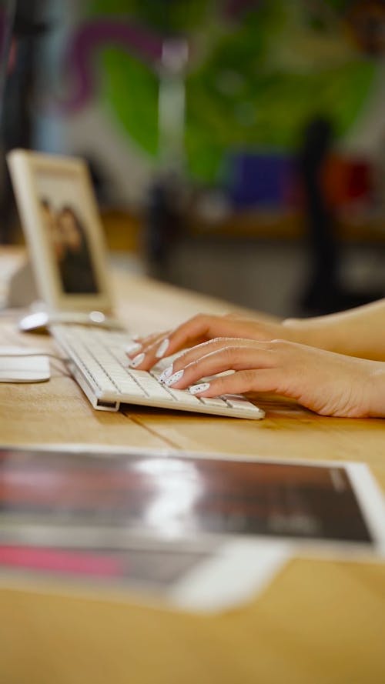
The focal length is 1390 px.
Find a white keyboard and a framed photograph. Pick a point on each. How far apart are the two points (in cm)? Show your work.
White keyboard: pixel (131, 383), depth ≈ 118.3 cm
Framed photograph: pixel (61, 231), depth ≈ 162.9 cm
Gap across the image ≈ 19.4 cm
Depth gap = 162.9 - 118.3 = 44.6 cm
Straight-line distance = sqrt(gap across the image^2 + depth gap^2) = sqrt(19.4^2 + 44.6^2) = 48.6 cm
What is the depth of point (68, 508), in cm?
95.3
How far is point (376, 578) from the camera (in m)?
0.917
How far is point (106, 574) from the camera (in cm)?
90.0
